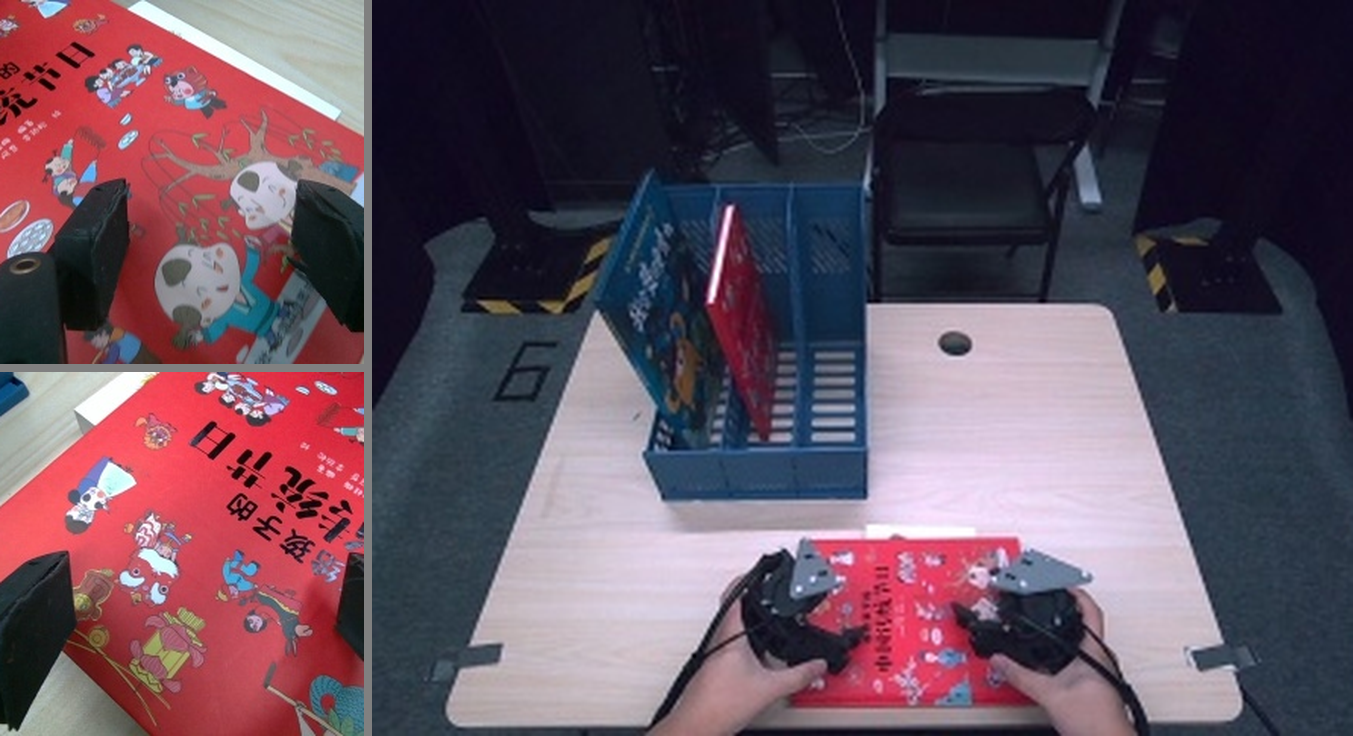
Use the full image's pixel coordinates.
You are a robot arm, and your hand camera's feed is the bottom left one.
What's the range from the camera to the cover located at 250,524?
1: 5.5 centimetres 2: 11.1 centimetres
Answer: 2
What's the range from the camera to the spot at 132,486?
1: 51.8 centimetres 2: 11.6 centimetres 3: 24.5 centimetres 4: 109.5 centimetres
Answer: 2
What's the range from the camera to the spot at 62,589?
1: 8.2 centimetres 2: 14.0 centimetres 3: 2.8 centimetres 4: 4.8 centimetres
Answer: 1
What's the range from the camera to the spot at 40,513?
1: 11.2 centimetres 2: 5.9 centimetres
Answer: 1
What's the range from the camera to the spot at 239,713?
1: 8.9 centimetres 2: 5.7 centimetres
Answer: 1
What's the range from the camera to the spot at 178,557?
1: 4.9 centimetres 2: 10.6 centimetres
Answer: 2
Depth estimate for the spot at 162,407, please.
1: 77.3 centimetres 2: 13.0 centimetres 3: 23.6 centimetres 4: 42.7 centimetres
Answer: 2
